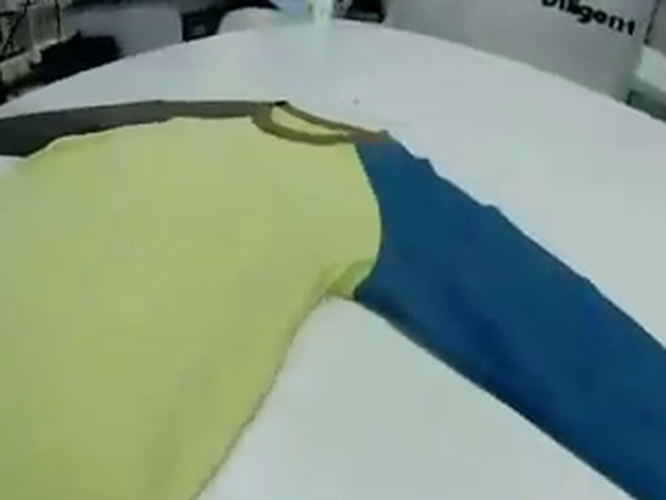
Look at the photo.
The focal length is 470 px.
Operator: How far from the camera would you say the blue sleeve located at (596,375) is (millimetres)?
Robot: Approximately 208 millimetres.
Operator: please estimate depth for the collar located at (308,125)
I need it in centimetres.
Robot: Close to 42.9 centimetres.
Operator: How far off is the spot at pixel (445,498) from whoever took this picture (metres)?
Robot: The spot at pixel (445,498) sits about 0.155 metres away.
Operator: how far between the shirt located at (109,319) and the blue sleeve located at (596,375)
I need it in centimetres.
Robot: Around 25.3 centimetres, point to point.
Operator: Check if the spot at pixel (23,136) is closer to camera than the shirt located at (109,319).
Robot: Nope
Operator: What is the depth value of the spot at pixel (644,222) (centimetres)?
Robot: Somewhere near 36.5 centimetres.
